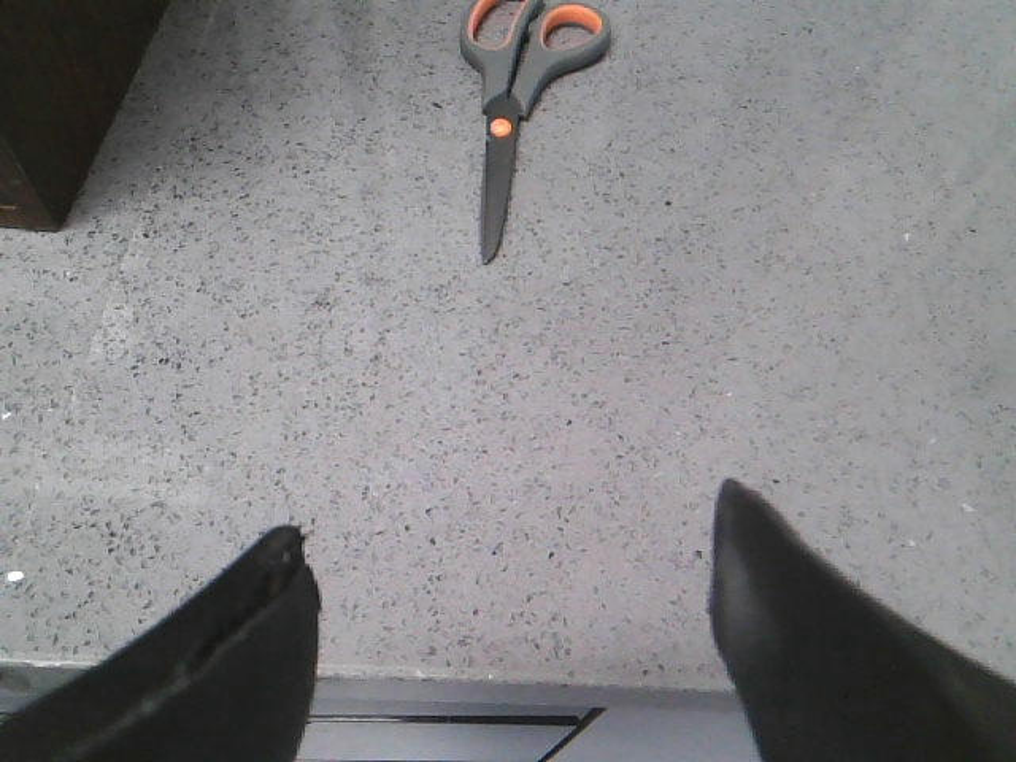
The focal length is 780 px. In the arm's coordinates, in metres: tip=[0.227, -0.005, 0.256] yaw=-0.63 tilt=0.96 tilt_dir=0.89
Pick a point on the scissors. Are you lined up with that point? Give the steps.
Scissors: at (516, 78)
Spot straight below the gripper: (491, 745)
Offset right in the image ≈ 0.015 m
Offset up in the image ≈ 0.308 m
Image right, in the arm's axes = (cos(yaw), sin(yaw)) = (cos(-0.63), sin(-0.63)) = (0.808, -0.589)
Image up, in the arm's axes = (-sin(yaw), cos(yaw)) = (0.589, 0.808)
Move = offset right · image right + offset up · image up = 0.015 · (0.808, -0.589) + 0.308 · (0.589, 0.808) = (0.194, 0.240) m
New position = tip + move = (0.227, -0.005) + (0.194, 0.240) = (0.421, 0.235) m
Length of the move = √(0.194² + 0.240²) = 0.309 m
Lined up (within 0.02 m)? 0.309 ≥ 0.02, so no
